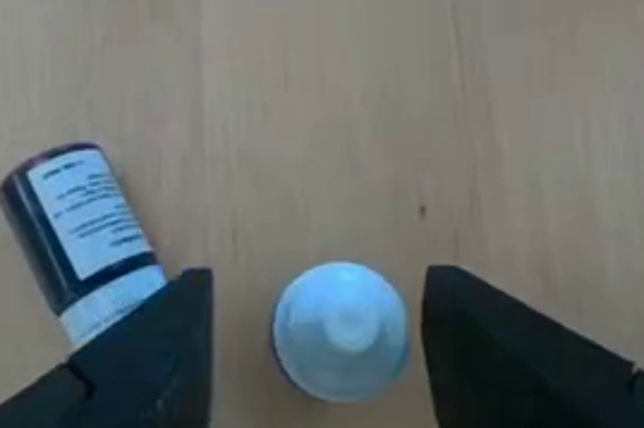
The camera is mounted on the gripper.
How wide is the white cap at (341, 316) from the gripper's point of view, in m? Approximately 0.016 m
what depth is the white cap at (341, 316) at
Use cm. Approximately 9.0 cm
